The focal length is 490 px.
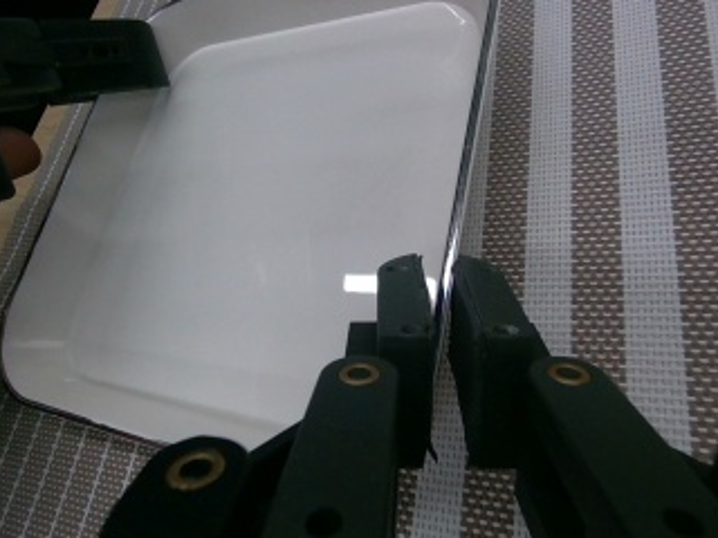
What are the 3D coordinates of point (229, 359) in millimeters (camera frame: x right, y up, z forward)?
(-38, -27, 148)

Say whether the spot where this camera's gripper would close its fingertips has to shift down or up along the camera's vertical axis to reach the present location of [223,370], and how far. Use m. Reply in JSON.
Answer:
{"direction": "down", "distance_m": 0.022}

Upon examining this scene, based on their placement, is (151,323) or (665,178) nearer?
(665,178)

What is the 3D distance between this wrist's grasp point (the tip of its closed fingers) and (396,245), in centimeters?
2.5

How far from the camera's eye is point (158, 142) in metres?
0.20

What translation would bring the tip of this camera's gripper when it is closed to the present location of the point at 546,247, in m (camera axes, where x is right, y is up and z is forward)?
(0.028, 0.014, 0.004)

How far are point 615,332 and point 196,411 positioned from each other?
0.12 metres

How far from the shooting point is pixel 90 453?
0.541 feet

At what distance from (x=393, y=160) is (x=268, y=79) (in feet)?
0.24

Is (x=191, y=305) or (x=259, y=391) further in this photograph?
(x=191, y=305)

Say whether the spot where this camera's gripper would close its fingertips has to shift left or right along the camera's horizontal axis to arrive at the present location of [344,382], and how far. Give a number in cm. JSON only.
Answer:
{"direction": "left", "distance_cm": 1.9}

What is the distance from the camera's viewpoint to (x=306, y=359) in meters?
0.13

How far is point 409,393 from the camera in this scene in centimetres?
7.6

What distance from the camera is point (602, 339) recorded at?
10.2 cm

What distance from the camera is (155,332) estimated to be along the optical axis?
171 mm

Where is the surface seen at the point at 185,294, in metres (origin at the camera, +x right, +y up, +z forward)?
(-0.059, -0.009, 0.171)

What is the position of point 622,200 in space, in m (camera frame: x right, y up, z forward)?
(0.062, 0.016, 0.110)

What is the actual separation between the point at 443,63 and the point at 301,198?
61 millimetres

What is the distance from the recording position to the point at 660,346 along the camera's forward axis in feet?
0.32

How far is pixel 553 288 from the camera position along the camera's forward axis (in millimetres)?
111

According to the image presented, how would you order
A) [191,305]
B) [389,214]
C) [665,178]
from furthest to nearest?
[191,305], [389,214], [665,178]

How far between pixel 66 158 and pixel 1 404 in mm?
117

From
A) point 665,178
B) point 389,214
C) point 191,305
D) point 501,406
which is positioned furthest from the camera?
point 191,305

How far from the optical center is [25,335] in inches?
7.14

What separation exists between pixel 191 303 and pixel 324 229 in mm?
55

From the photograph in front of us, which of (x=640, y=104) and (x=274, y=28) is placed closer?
(x=640, y=104)
